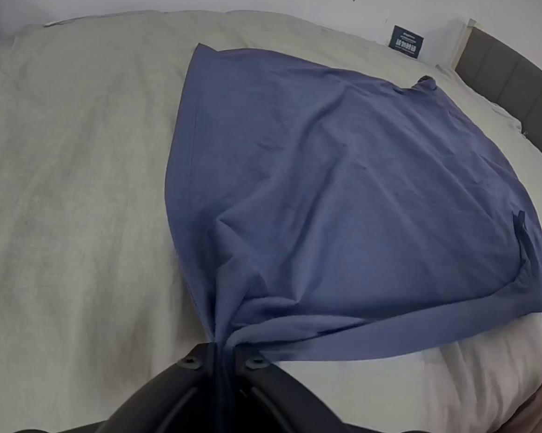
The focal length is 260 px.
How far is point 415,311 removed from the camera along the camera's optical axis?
0.593 ft

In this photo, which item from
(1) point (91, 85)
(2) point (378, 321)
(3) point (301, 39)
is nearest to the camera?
(2) point (378, 321)

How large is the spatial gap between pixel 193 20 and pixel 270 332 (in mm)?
784

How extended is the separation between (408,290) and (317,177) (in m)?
0.123

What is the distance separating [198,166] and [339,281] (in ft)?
0.473

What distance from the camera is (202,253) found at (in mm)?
166

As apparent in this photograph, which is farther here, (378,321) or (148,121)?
(148,121)

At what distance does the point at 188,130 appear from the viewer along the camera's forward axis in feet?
0.793

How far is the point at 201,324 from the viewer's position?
0.144 meters

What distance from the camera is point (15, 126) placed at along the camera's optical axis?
206mm

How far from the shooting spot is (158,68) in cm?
32.7

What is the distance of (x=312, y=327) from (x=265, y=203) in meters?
0.097

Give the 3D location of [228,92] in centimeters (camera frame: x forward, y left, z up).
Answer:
(29.7, 4.6, 15.1)

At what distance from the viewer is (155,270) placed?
15.6 cm

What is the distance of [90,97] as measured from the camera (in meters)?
0.258

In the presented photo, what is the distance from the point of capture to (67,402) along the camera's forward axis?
92 mm

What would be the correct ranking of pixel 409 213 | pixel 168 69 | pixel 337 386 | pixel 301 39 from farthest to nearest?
pixel 301 39, pixel 168 69, pixel 409 213, pixel 337 386

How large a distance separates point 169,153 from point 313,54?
1.491 feet

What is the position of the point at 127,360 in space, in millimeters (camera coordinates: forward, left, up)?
(119, 78, -82)

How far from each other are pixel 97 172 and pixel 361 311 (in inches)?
9.30

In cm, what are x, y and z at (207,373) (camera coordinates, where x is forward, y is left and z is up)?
(7.8, 2.0, -5.4)

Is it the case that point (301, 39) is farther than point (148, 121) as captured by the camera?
Yes

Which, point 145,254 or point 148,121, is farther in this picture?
point 148,121
